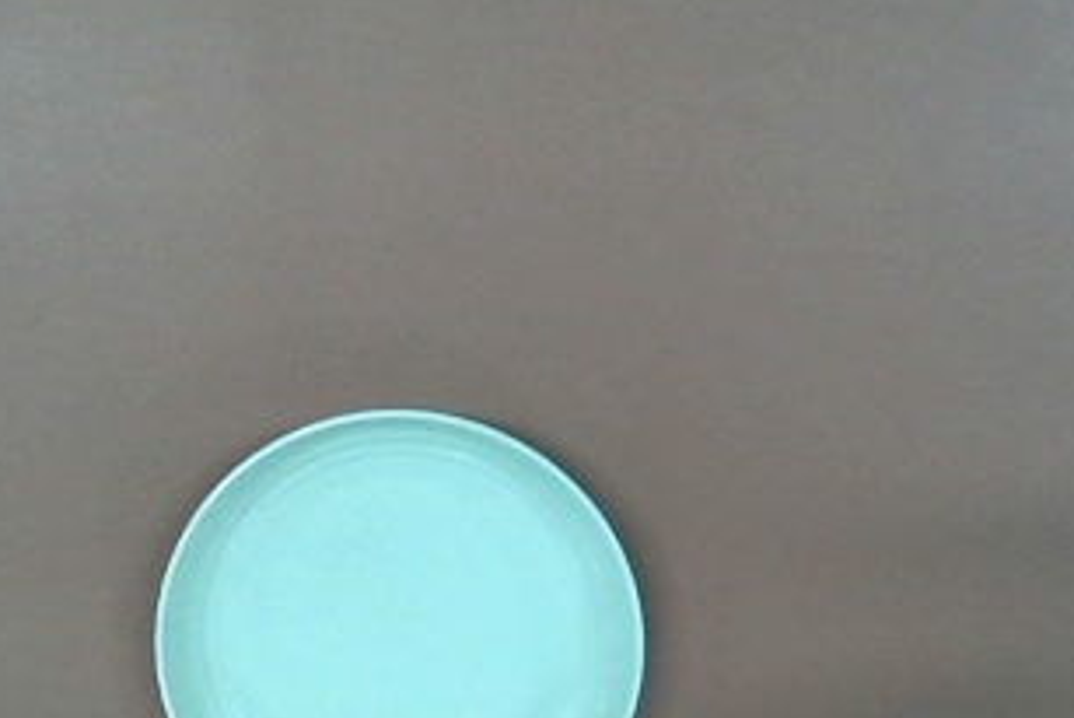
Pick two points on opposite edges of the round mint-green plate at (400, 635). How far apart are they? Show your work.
Physical span: about 19.8 cm
Opposite edges: (159, 644), (641, 644)
Span in the image = 641 - 159 = 482 px
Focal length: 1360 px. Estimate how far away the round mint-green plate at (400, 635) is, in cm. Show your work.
Depth = focal length * physical span / span in the image = 1360 * 19.8 / 482 = 55.9 cm
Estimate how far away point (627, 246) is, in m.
0.544
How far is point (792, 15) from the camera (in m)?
0.526
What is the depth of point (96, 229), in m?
0.544
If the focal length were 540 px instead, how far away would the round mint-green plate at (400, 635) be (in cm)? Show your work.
Depth = focal length * physical span / span in the image = 540 * 19.8 / 482 = 22.2 cm
